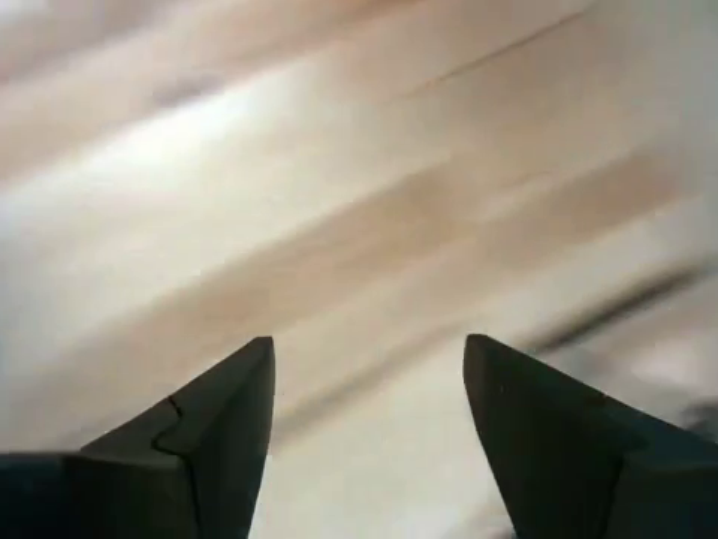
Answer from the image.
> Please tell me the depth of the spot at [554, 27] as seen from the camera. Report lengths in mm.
The depth is 324 mm.
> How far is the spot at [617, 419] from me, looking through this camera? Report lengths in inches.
That's 2.7 in.
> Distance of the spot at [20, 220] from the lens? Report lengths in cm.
The spot at [20, 220] sits about 23.7 cm away.
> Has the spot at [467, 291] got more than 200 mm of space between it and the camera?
Yes.
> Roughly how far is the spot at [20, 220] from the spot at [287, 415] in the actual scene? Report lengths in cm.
My estimate is 18.0 cm.
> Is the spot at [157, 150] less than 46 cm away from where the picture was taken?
Yes.
